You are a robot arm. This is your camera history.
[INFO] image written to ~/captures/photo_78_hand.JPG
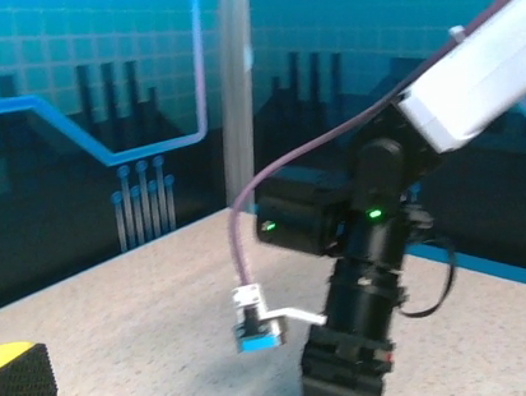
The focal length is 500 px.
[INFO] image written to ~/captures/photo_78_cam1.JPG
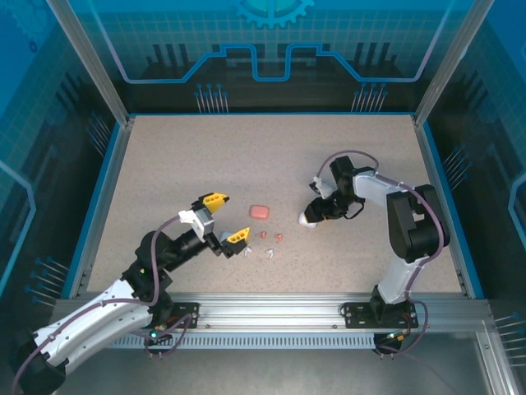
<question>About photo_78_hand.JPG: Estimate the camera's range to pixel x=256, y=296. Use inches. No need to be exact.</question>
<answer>Its depth is about 16 inches.</answer>
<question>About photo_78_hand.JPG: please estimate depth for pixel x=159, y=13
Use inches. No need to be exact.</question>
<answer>Looks like 32 inches.</answer>
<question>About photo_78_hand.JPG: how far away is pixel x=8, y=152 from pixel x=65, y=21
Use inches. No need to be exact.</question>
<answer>~8 inches</answer>
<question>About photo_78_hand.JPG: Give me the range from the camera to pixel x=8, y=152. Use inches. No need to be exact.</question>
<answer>Roughly 26 inches from the viewpoint.</answer>
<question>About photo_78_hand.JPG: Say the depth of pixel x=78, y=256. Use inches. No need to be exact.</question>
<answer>31 inches, roughly.</answer>
